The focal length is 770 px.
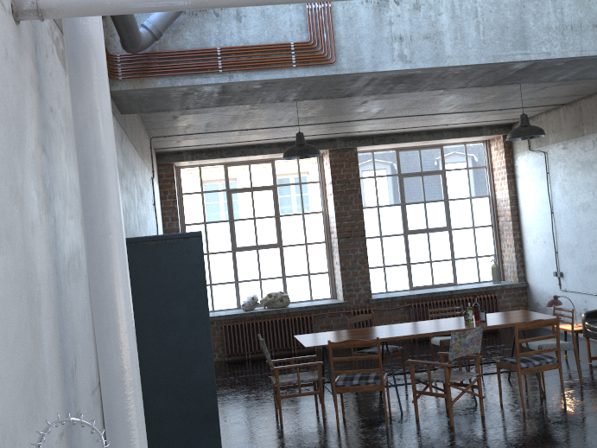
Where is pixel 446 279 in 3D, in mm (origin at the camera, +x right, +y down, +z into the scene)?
(2973, 1120, 15531)

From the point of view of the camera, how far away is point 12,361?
2.17 m

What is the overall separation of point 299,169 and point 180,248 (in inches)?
393

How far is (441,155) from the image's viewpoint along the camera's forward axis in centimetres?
1556

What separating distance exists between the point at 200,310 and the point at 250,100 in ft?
7.47

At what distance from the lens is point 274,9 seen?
19.5ft

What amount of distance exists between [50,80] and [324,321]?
11.5 meters

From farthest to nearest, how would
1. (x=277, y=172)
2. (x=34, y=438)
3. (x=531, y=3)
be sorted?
(x=277, y=172) > (x=531, y=3) > (x=34, y=438)

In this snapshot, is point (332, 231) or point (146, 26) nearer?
point (146, 26)

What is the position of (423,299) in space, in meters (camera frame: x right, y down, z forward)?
(2.38, 1.43, 14.65)

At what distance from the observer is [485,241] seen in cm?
1567

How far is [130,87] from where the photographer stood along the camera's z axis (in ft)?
19.0

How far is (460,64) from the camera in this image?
614 centimetres

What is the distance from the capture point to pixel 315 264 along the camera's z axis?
49.8 ft

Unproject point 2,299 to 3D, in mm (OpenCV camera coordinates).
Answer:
(-823, 210, 2115)

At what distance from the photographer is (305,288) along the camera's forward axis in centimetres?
1514

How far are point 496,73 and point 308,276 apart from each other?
889 cm

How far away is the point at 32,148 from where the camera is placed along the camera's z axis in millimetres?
2718

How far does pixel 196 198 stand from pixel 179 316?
32.0 ft

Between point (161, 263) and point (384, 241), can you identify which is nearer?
point (161, 263)

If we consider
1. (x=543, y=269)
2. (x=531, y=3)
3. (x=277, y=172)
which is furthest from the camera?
(x=277, y=172)

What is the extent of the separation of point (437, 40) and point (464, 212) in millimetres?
9838

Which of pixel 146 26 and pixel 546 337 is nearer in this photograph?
pixel 146 26
